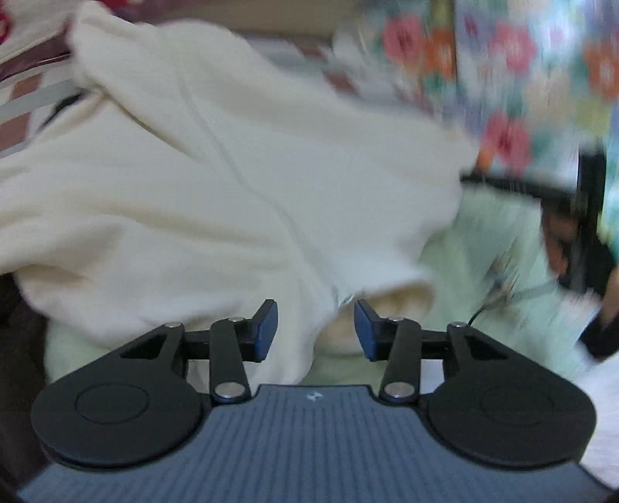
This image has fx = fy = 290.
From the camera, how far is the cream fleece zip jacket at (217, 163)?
29.5 cm
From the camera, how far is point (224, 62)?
37.5 cm
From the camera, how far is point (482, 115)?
62.4 cm
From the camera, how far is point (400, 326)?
9.6 cm
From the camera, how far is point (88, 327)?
16.9 cm
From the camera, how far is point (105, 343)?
17.3 cm
